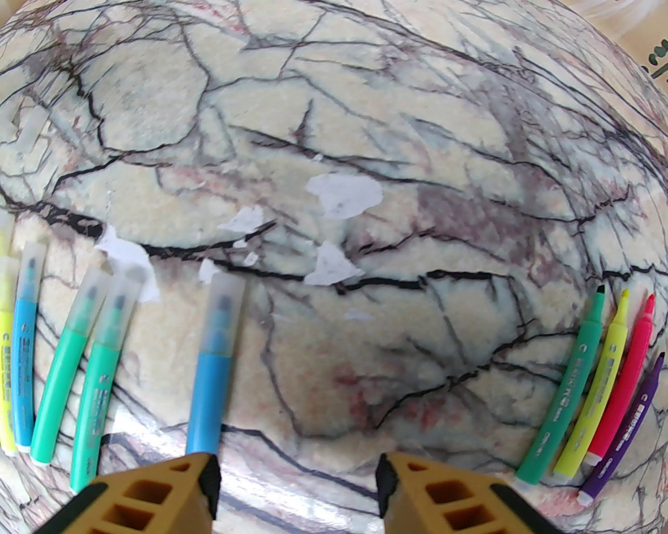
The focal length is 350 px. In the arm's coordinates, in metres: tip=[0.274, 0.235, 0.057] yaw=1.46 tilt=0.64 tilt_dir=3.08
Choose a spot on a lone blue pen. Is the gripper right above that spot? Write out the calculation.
Lone blue pen: pixel (210, 376)
Where the gripper would land: (311, 401)
Offset right in the image ≈ -0.043 m
Offset up in the image ≈ 0.012 m
Image right, in the arm's axes = (cos(yaw), sin(yaw)) = (cos(1.46), sin(1.46)) = (0.111, 0.994)
Image up, in the arm's axes = (-sin(yaw), cos(yaw)) = (-0.994, 0.111)
Move = offset right · image right + offset up · image up = -0.043 · (0.111, 0.994) + 0.012 · (-0.994, 0.111) = (-0.017, -0.041) m
Goal = tip + move = (0.274, 0.235) + (-0.017, -0.041) = (0.257, 0.194) m
Length of the move = √((-0.017)² + (-0.041)²) = 0.044 m
Lined up (within 0.02 m)? 0.044 ≥ 0.02, so no
